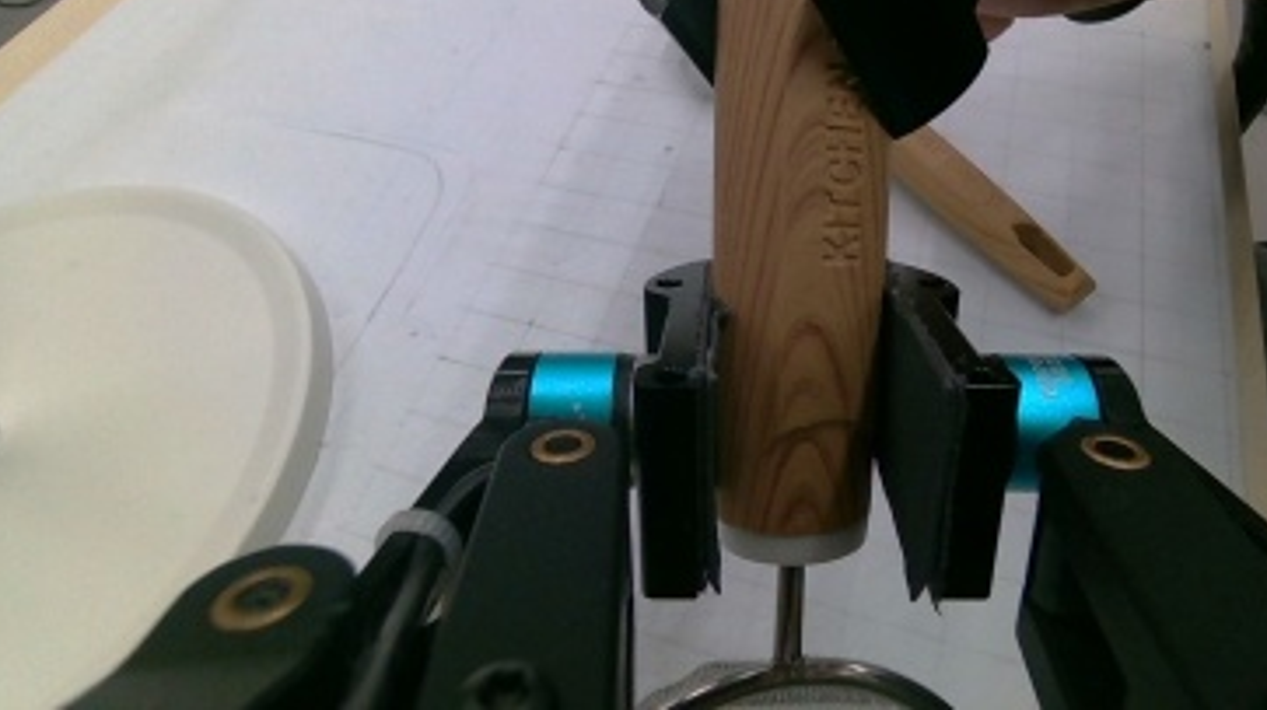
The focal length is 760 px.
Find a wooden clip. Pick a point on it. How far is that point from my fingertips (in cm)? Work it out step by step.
Where the fingertips would meet: at (785, 340), depth ≈ 11.4 cm
Wooden clip: at (995, 222), depth ≈ 24.4 cm
Forward = object depth - fingertip depth = 24.4 - 11.4 = 13.0 cm
Right of the fingertips ≈ 7.9 cm
Down from the fingertips ≈ -2.9 cm
Total distance = √(forward² + right² + down²) = √(13.0² + 7.9² + (-2.9)²) = 15.5 cm
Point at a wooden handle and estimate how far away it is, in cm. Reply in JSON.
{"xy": [792, 239], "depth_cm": 8.0}
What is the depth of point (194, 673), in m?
0.05
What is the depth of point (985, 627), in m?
0.19
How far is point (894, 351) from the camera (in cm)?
8.2
